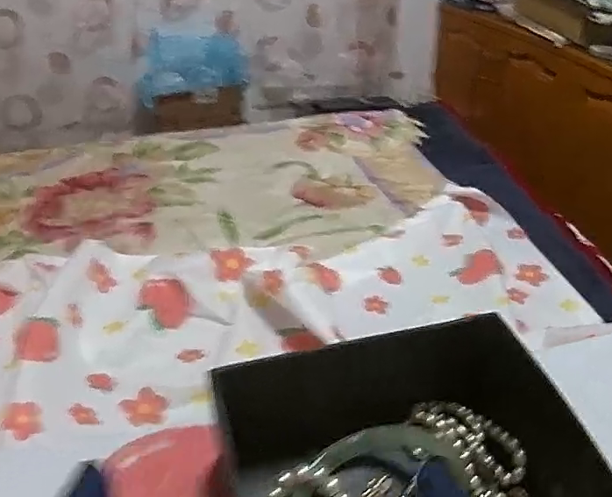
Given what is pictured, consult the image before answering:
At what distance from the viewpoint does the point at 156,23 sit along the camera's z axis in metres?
1.737

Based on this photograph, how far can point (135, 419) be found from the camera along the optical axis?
545mm

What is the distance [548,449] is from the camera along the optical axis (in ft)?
0.629

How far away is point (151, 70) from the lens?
178.1 cm

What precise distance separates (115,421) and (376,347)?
423 millimetres

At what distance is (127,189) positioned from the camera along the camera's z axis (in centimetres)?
101.1

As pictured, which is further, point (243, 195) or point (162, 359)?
point (243, 195)

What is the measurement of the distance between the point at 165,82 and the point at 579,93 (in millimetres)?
1320

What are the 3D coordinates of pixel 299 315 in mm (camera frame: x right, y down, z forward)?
(-7, 76, 616)

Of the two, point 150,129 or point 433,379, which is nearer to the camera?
point 433,379

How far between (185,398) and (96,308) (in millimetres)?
199

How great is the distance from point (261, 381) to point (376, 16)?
77.73 inches

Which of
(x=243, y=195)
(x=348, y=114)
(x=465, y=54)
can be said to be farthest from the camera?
(x=465, y=54)

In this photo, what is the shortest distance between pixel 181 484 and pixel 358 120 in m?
1.191

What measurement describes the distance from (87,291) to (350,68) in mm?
1573

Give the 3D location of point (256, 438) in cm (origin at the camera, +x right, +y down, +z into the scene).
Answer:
(-2.0, 7.7, 20.9)

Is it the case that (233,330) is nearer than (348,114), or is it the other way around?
(233,330)

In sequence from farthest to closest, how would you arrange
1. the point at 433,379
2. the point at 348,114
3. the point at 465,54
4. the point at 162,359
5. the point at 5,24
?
the point at 465,54, the point at 5,24, the point at 348,114, the point at 162,359, the point at 433,379

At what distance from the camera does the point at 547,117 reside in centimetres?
157.6

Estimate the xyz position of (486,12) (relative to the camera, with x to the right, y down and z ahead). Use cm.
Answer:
(67.6, -89.9, 181.2)

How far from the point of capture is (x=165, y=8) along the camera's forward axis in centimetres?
172.2

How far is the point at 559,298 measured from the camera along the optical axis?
0.766 metres

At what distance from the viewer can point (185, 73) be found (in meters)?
1.764
